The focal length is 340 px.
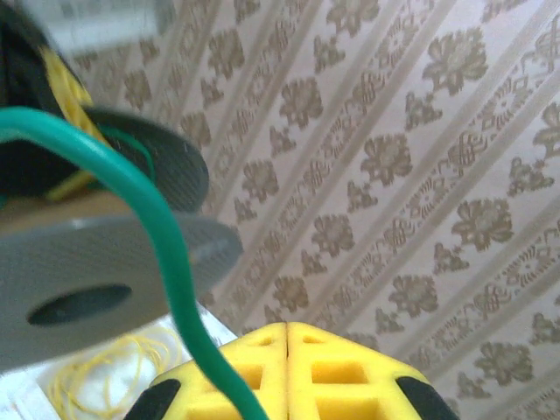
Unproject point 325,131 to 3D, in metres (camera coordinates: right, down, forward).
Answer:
(0.060, -0.108, 0.472)

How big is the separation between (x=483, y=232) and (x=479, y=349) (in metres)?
0.168

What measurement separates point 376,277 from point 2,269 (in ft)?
1.464

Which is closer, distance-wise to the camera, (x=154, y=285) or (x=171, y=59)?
(x=154, y=285)

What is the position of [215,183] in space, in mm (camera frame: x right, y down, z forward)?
(-113, -45, 580)

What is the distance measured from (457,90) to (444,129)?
0.149 ft

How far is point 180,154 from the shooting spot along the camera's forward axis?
215mm

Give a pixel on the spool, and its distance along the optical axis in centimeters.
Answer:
(88, 263), 15.8 centimeters

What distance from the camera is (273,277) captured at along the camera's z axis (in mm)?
578

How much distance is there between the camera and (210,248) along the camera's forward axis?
197mm

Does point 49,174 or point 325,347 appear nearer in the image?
point 325,347

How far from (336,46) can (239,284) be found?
0.415 metres

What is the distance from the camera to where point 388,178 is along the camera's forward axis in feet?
1.484

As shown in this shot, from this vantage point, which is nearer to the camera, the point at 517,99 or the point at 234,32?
the point at 517,99

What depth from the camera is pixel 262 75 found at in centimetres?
49.1

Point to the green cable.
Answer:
[176,263]

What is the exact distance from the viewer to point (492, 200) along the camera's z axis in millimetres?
405

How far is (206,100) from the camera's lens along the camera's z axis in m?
0.544

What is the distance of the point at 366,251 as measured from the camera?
0.494 meters
